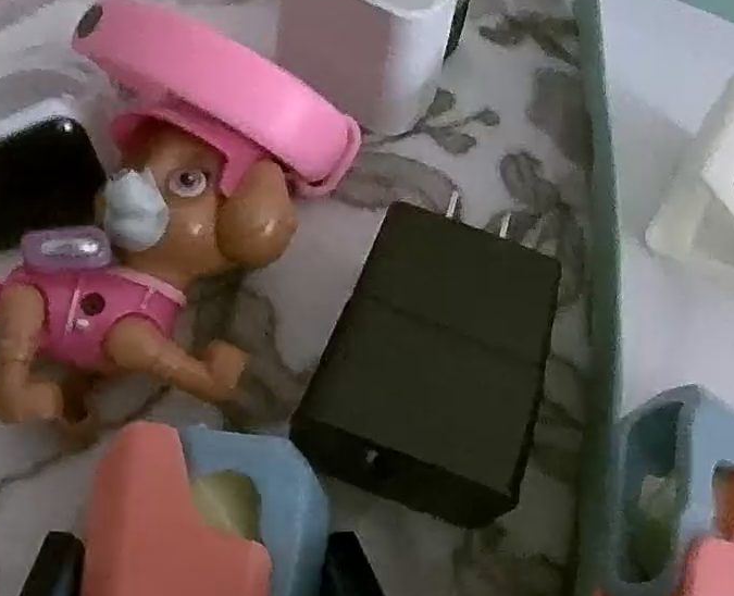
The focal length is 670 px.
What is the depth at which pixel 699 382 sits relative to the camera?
5.91 inches

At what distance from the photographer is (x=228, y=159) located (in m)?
0.127

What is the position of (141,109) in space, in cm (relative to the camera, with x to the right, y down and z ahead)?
(-4.3, -3.9, 12.5)

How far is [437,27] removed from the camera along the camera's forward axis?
148 mm

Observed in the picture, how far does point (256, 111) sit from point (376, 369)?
0.179 feet

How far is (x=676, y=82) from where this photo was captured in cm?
19.0

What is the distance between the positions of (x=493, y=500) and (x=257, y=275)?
7.4 centimetres

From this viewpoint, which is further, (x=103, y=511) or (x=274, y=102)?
(x=274, y=102)

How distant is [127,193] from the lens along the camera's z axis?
120 mm

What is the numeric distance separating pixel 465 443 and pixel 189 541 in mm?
49

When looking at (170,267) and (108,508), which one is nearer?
(108,508)

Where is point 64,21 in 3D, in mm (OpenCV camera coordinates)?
(-90, -91, 184)

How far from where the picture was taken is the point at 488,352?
4.74 inches

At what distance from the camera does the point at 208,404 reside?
0.127 metres

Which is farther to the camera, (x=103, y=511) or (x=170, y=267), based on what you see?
(x=170, y=267)

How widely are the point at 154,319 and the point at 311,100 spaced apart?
0.180ft

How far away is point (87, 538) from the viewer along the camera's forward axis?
0.322 ft

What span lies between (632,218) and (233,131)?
10.4 centimetres

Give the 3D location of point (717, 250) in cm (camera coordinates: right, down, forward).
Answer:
(9.2, -1.4, 15.7)

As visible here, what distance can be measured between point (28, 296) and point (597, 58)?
0.146 m

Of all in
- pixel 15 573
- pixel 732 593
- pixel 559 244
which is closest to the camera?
pixel 732 593

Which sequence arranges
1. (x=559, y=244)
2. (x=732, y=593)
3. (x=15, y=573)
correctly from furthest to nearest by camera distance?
(x=559, y=244)
(x=15, y=573)
(x=732, y=593)

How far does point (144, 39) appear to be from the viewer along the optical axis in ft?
0.405
